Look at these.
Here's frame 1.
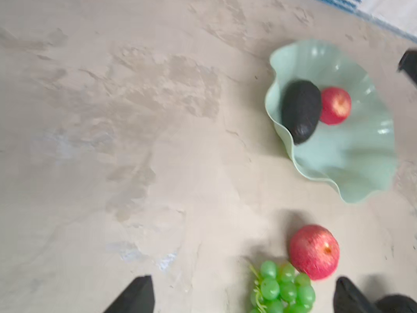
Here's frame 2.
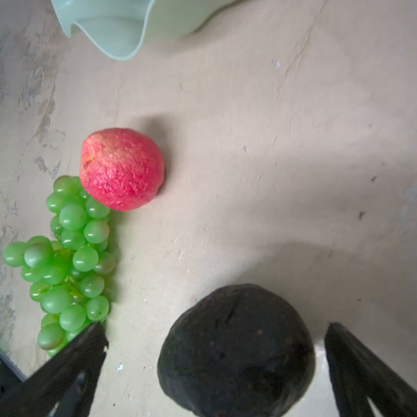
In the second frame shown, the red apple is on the left.
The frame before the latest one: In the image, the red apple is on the right.
